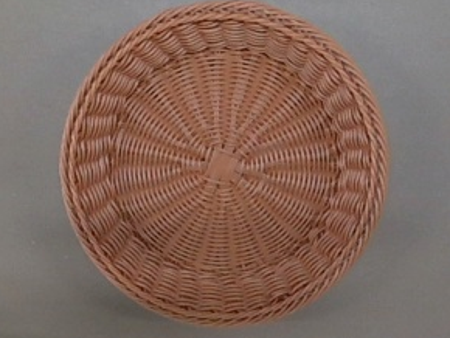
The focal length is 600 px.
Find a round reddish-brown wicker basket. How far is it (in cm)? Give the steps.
Pixel: (222, 165)
Edge pixels: (61, 163), (387, 163)
Size in pixels = 387 - 61 = 326 px
True size ≈ 28.8 cm
Distance = focal length * true size / size in pixels = 600 * 28.8 / 326 = 53.0 cm
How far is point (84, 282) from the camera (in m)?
0.623
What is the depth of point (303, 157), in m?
0.571
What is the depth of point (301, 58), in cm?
53.1
